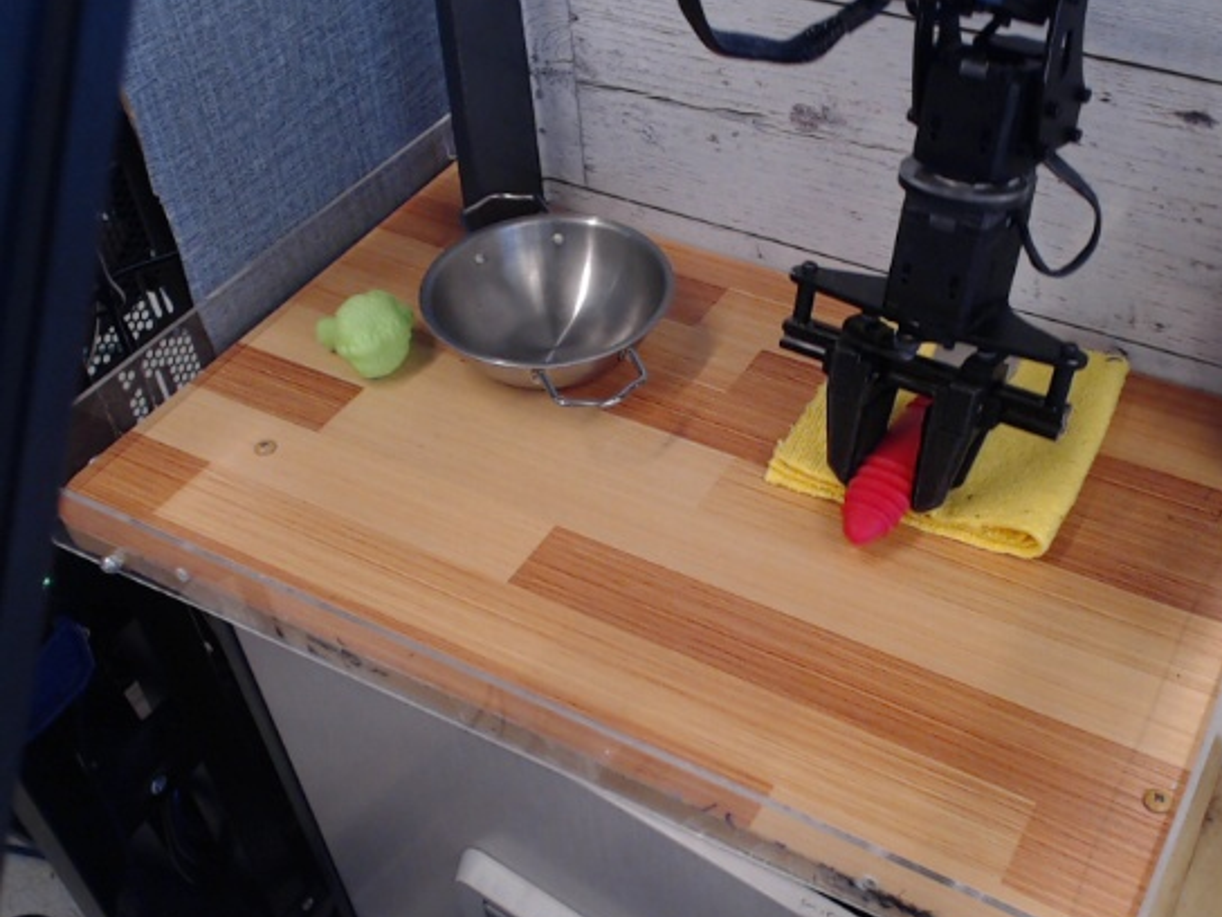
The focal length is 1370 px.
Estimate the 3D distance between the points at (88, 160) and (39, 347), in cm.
2.1
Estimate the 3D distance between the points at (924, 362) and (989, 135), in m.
0.080
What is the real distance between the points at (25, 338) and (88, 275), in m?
0.010
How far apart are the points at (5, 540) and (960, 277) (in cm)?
31.5
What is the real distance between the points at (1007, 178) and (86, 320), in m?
0.310
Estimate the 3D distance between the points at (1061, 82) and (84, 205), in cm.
31.2
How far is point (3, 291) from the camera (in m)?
0.146
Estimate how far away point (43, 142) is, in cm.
14.4
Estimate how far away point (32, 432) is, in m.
0.156
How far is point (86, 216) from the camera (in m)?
0.152
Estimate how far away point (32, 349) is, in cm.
15.2
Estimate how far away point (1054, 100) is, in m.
0.396
